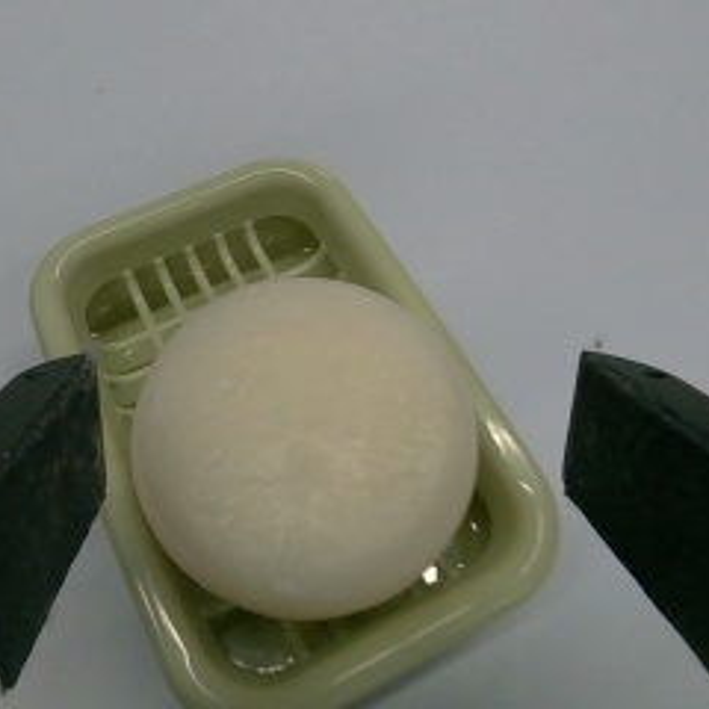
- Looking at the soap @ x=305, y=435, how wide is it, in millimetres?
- Looks like 64 millimetres.
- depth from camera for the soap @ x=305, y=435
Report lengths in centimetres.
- Roughly 11.4 centimetres from the viewpoint.
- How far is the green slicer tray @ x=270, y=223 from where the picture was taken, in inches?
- That's 6.9 inches.
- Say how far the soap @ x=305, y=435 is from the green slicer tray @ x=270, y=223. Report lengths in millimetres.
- Around 80 millimetres, point to point.
